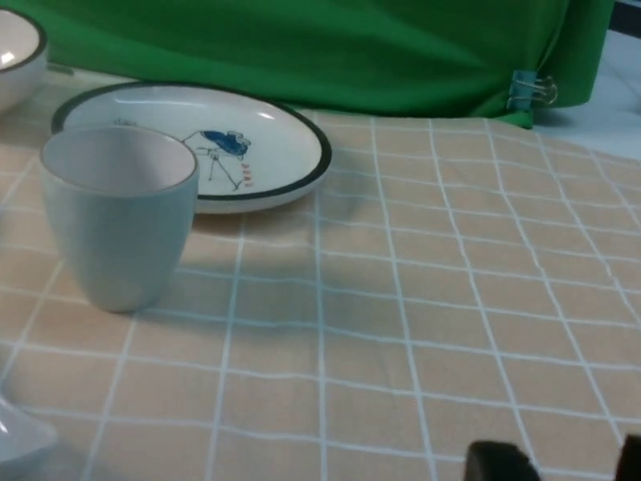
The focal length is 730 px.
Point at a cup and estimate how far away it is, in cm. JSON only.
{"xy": [118, 170], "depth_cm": 38.2}
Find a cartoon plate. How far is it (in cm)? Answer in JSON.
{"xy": [261, 147], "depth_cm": 54.2}
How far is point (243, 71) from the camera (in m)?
0.622
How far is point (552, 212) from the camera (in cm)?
54.2
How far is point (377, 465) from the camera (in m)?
0.318
